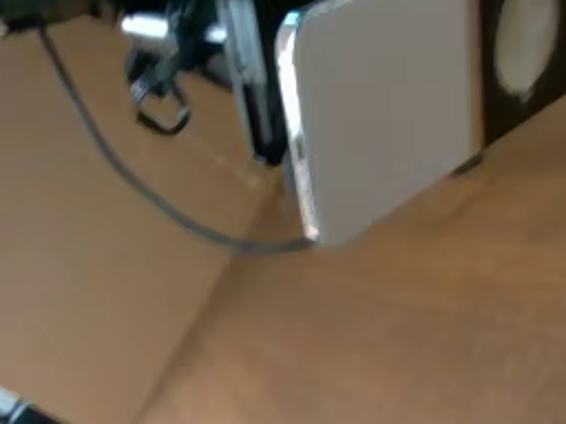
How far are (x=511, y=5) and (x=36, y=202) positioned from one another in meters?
0.781

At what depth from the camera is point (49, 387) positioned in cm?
92.3

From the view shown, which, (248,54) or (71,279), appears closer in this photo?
(248,54)

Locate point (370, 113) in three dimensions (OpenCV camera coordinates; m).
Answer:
(0.026, -0.029, 0.216)

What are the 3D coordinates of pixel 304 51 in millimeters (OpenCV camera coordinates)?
(6, -42, 193)

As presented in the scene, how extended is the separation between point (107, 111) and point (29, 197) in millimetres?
151

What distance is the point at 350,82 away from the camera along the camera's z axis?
208mm

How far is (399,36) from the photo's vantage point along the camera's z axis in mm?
217

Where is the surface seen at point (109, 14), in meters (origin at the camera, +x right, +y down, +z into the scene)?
(-0.088, -0.100, 0.373)

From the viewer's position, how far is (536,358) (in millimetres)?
337

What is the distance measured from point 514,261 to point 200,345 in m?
0.551

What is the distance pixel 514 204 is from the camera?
17.07 inches

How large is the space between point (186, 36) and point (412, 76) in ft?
0.461

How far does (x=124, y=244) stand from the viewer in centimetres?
96.2

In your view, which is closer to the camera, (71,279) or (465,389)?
(465,389)

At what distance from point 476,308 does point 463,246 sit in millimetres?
62

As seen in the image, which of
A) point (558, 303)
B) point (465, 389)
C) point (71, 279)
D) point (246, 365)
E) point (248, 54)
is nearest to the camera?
point (248, 54)

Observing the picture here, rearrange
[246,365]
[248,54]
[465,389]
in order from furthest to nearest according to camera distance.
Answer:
1. [246,365]
2. [465,389]
3. [248,54]

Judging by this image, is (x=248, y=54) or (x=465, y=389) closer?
(x=248, y=54)

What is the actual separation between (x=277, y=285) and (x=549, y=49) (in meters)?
0.496

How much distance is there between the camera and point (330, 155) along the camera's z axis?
208 mm

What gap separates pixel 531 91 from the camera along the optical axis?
0.281m

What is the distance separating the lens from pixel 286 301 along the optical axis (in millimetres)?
697
